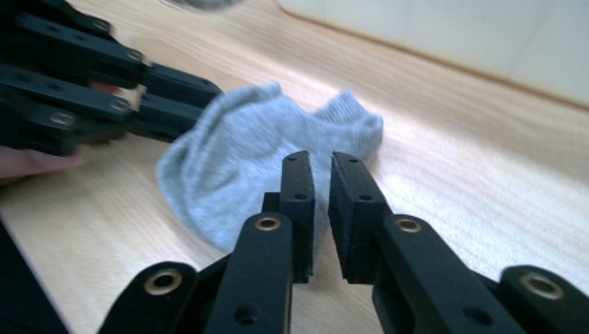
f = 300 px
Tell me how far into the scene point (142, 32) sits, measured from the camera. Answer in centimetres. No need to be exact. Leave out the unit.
24
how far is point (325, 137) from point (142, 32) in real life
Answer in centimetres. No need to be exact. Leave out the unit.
21
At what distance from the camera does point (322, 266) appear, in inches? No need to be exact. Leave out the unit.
5
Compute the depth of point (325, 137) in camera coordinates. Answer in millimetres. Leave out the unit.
116
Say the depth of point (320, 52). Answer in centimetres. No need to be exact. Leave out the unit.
20
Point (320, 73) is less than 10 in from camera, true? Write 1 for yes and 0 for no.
1
